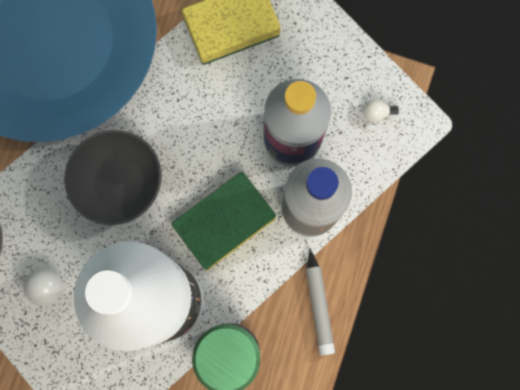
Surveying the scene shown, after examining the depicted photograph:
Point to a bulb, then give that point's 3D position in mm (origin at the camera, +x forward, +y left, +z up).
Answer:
(379,110), at (799, -139, 98)

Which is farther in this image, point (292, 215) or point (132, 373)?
point (132, 373)

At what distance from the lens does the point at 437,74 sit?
1.670m

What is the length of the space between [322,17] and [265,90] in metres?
0.118

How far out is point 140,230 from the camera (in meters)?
0.800

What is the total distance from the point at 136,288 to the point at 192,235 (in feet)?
0.884

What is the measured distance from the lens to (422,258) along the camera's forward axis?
159.1cm

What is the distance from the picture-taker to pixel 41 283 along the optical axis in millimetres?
747

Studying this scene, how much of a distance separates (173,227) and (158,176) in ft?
0.195

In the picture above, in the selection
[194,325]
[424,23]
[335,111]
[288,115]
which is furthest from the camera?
[424,23]

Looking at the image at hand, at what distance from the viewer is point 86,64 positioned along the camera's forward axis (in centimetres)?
83.1

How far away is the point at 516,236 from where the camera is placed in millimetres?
1601

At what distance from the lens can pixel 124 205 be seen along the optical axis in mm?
801

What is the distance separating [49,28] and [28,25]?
0.087 feet

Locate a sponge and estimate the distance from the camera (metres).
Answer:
(229, 26), 0.815 metres

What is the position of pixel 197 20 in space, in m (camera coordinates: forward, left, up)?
(0.816, 0.075, 0.207)

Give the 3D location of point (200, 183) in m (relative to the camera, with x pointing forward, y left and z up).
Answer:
(0.810, 0.071, 0.014)

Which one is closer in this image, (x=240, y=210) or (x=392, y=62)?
(x=240, y=210)

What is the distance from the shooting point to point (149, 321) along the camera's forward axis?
1.731ft
